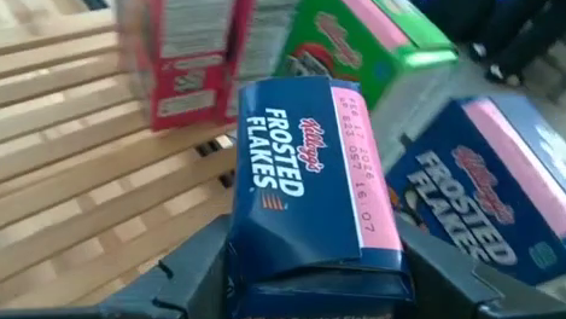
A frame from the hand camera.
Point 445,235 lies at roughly 6.2 inches from the camera.
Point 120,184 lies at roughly 8.9 inches from the camera.
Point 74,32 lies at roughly 11.5 inches from the camera.
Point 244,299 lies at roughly 3.3 inches from the camera.
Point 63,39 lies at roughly 11.2 inches from the camera.
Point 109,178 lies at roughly 8.8 inches from the camera.
